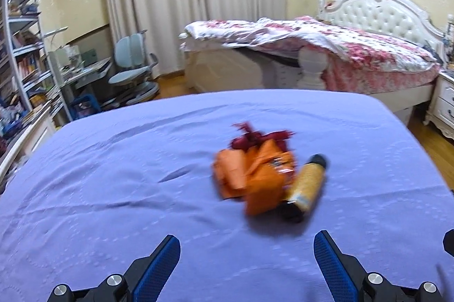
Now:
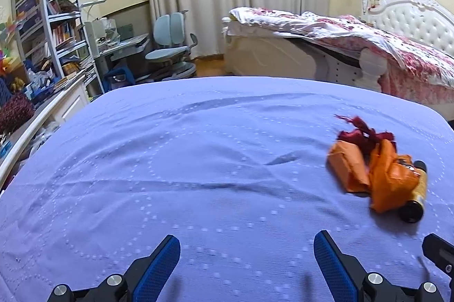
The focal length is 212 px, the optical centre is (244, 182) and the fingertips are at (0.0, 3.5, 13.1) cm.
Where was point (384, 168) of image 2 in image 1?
[251, 171]
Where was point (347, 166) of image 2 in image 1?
[222, 173]
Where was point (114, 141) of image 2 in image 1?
[60, 174]
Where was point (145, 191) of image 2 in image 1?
[75, 213]
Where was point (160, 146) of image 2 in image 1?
[89, 175]
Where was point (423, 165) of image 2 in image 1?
[320, 158]
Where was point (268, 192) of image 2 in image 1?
[154, 206]
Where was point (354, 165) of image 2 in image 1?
[230, 171]
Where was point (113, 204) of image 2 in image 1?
[55, 226]
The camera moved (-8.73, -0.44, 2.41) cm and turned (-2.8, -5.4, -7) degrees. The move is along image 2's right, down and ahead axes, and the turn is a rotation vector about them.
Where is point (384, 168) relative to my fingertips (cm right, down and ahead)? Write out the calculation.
In image 1: (251, 171)
Lens distortion: too large to triangulate
Depth by eye ≈ 13.7 cm
Right of the camera ≈ 10.7 cm
Down from the camera ≈ -1.0 cm
From the fingertips = (right, down, depth) − fingertips = (10.7, -1.0, 13.7) − (0.0, 3.5, 13.1) = (10.7, -4.5, 0.6) cm
Between the fingers? no
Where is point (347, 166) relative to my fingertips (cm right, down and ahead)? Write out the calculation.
In image 1: (222, 173)
Lens distortion: too large to triangulate
Depth by eye ≈ 16.3 cm
Right of the camera ≈ 8.7 cm
Down from the camera ≈ -1.3 cm
From the fingertips = (right, down, depth) − fingertips = (8.7, -1.3, 16.3) − (0.0, 3.5, 13.1) = (8.7, -4.8, 3.2) cm
Between the fingers? no
